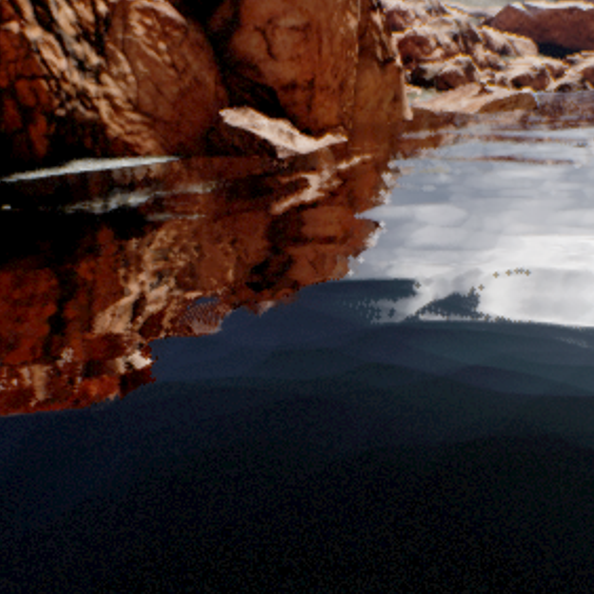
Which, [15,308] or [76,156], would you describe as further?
[76,156]

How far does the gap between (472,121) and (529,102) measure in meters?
12.5

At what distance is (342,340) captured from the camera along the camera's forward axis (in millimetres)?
16232

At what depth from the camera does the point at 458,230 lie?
25594mm

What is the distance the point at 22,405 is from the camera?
13645 millimetres

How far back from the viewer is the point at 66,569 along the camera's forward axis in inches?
359

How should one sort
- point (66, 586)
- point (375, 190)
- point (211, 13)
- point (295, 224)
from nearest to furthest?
point (66, 586), point (295, 224), point (375, 190), point (211, 13)

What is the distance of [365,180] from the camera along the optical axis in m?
35.8

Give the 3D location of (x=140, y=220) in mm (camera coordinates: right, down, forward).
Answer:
(-6608, -3164, 28825)

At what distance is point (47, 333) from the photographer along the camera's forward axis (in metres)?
17.2

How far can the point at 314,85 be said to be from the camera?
52.9 m

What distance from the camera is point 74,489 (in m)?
10.9

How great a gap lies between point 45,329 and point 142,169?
25441mm

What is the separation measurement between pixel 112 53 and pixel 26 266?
1041 inches

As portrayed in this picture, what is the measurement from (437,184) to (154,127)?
2055cm

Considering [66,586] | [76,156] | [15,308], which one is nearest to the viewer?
[66,586]

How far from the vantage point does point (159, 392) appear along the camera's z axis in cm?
1396

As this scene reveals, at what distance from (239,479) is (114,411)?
11.7 feet

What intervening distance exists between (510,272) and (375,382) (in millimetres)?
8555

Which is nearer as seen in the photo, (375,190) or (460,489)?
(460,489)

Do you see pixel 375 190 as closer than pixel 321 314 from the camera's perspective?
No

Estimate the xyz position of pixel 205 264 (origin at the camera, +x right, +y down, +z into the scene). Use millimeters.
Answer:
(-3022, -1025, 22429)

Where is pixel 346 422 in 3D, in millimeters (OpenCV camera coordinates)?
(934, 2389, 12583)
